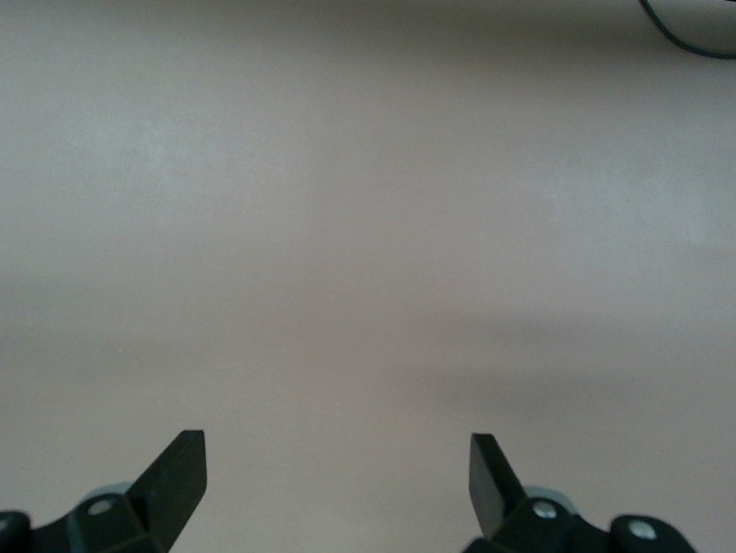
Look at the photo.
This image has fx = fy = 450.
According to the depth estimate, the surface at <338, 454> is 58 centimeters from the camera.
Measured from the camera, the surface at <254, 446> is 58 centimeters away.
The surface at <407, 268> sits 56 centimeters from the camera.
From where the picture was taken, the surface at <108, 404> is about 57 centimeters away.
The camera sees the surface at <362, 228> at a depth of 55 centimeters.
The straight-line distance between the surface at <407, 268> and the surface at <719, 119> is 42 centimeters.
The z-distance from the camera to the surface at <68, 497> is 58 centimeters.
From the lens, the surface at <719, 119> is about 54 centimeters away.
